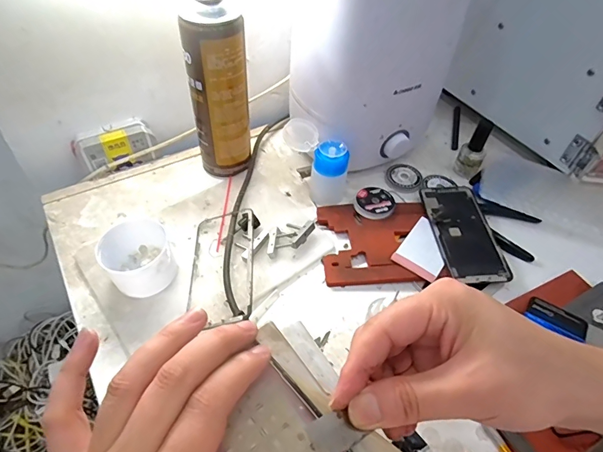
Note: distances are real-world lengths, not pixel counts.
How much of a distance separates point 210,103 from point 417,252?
0.906 ft

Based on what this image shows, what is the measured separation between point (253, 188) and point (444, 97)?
0.361 metres

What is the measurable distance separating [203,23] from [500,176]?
383 millimetres

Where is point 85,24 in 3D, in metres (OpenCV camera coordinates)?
(-0.226, -0.211, 0.422)

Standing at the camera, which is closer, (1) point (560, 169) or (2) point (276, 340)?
(2) point (276, 340)

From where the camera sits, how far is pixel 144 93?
495 mm

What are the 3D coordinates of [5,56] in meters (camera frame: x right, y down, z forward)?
(-0.296, -0.170, 0.402)

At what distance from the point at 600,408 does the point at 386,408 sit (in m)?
0.100

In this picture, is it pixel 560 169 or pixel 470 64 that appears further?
pixel 470 64

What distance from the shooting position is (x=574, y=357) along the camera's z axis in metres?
0.195

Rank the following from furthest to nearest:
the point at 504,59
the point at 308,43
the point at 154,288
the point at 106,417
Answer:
the point at 504,59 > the point at 308,43 > the point at 154,288 > the point at 106,417

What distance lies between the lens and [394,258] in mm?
438

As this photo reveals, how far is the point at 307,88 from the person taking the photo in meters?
0.463

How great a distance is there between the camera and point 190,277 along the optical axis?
1.360 ft

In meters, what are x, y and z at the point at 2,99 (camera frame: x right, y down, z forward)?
(-0.316, -0.134, 0.424)

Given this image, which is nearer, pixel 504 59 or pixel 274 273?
pixel 274 273

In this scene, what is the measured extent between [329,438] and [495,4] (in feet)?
1.769

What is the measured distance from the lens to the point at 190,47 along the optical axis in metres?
0.399

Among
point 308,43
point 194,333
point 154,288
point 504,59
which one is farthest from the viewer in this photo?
point 504,59

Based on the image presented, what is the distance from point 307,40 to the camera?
44.3cm

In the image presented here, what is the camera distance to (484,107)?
1.935ft

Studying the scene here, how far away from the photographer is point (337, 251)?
17.84 inches

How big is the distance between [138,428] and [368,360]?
11.0 cm
